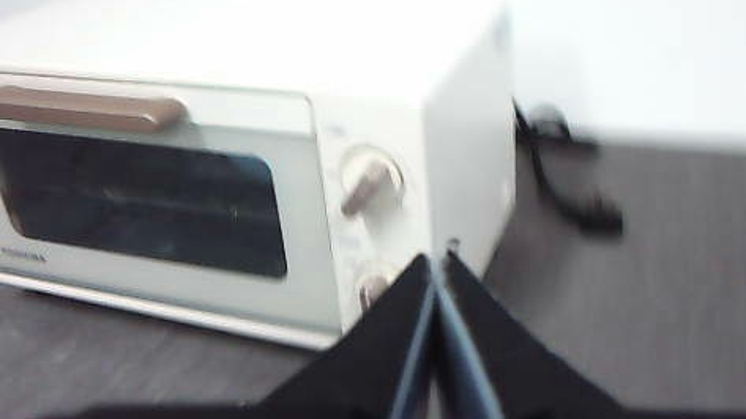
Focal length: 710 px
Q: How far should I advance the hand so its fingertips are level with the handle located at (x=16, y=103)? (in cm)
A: 28.3
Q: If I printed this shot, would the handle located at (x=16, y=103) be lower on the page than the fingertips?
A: no
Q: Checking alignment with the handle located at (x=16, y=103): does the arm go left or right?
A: left
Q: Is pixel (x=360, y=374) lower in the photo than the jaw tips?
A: yes
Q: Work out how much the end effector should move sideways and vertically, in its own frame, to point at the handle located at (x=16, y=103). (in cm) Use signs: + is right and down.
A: [-24.9, 6.4]
